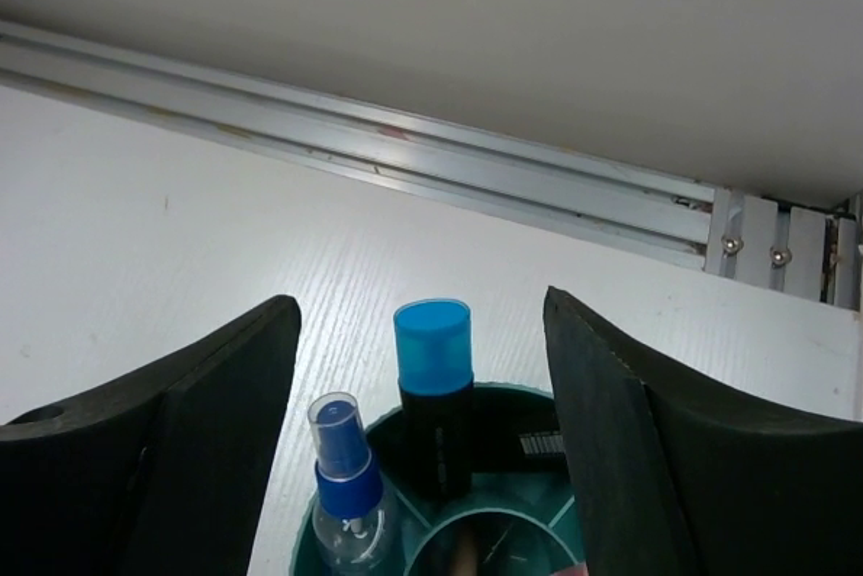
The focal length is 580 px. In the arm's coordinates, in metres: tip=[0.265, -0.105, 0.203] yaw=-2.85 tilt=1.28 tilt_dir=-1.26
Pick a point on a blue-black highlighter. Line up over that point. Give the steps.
Blue-black highlighter: pixel (432, 328)
Where the gripper would land: (434, 340)
Offset right in the picture ≈ 0.000 m
Offset up in the picture ≈ 0.003 m
Picture right, in the arm's axes = (cos(yaw), sin(yaw)) = (cos(-2.85), sin(-2.85)) = (-0.958, -0.287)
Picture up, in the arm's axes = (-sin(yaw), cos(yaw)) = (0.287, -0.958)
Move = offset right · picture right + offset up · picture up = 0.000 · (-0.958, -0.287) + 0.003 · (0.287, -0.958) = (0.001, -0.003) m
New position = tip + move = (0.265, -0.105) + (0.001, -0.003) = (0.266, -0.108) m
Length of the move = √(0.001² + (-0.003)²) = 0.003 m
Lined up before the move (within 0.02 m)? 0.003 < 0.02, so yes
